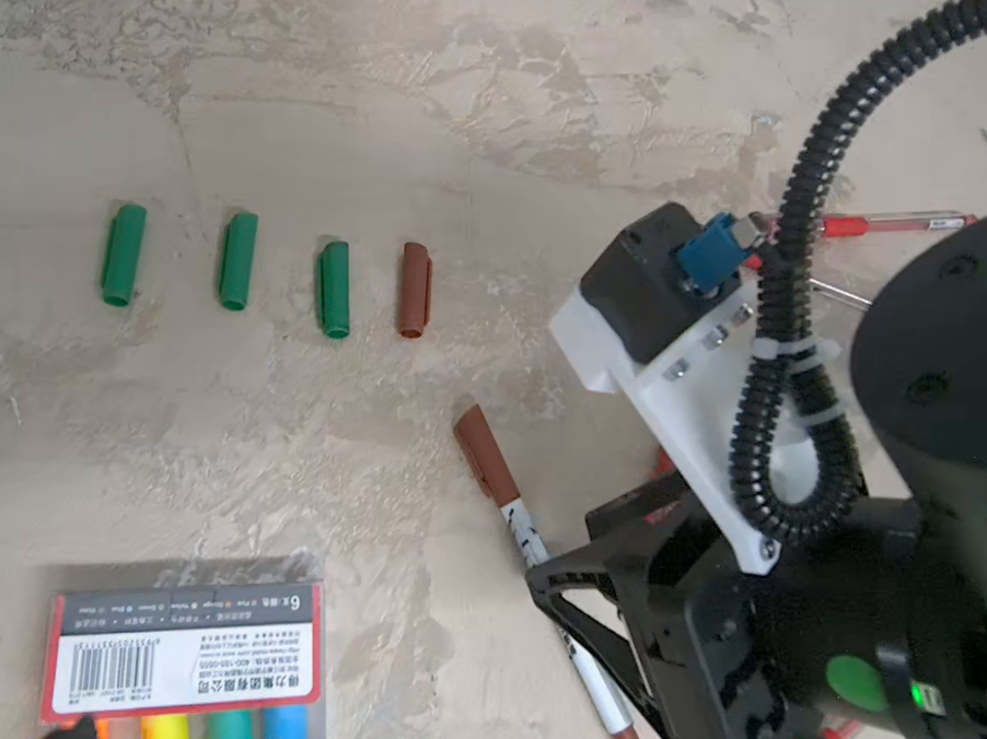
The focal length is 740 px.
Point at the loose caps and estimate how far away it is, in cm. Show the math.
Location: (234, 260)
Endpoints: (230, 309), (243, 211)
Apparent span = √((243 − 230)² + (309 − 211)²) = 99 px
True span ≈ 4.3 cm
Depth = focal length × true span / apparent span = 740 × 4.3 / 99 = 32.1 cm
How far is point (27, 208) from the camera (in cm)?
32.1
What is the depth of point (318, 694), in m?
0.258
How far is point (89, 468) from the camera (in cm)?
28.7
